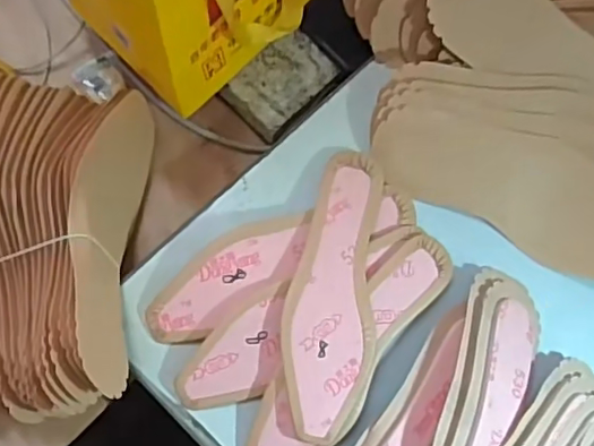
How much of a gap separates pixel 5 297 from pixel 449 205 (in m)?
0.38

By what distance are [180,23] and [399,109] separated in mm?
196

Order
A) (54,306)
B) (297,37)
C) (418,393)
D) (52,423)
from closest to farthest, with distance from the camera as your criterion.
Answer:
(54,306)
(418,393)
(52,423)
(297,37)

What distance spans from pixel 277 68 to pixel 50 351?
0.34 m

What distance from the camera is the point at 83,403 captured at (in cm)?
45.0

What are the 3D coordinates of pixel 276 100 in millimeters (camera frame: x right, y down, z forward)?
(-19, -110, 609)

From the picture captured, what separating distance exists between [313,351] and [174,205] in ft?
0.68

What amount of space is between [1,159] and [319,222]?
260 millimetres

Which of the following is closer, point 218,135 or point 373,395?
point 373,395

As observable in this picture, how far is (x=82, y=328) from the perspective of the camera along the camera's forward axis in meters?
0.43

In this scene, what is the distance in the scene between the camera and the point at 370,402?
0.51 metres

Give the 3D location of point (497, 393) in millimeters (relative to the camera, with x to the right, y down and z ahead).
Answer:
(162, 138, 493)

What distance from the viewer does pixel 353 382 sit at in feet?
1.63

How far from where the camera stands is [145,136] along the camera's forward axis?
23.34 inches

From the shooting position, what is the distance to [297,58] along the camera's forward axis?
62.2 cm

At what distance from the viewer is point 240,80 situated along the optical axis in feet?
1.99

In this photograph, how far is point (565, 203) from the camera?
571 mm

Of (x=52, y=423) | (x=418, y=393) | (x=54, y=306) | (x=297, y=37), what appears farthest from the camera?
(x=297, y=37)

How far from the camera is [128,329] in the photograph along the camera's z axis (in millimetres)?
527

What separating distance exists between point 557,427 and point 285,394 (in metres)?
0.23

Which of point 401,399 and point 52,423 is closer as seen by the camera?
point 401,399

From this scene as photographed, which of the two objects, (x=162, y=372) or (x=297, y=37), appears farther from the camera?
(x=297, y=37)

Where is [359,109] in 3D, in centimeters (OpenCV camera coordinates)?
(5.6, -9.9, 59.1)
